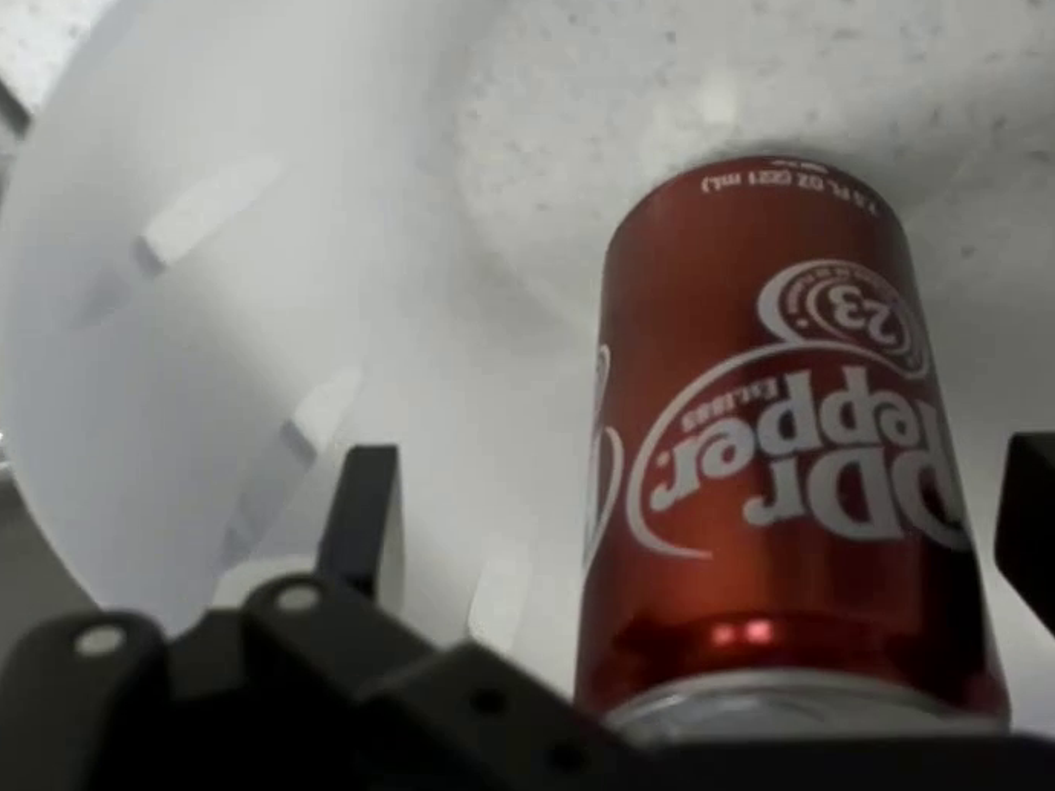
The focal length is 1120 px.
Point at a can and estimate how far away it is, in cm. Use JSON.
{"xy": [783, 594], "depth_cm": 13.3}
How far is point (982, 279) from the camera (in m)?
0.216
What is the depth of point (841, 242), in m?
0.177
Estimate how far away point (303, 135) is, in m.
0.190
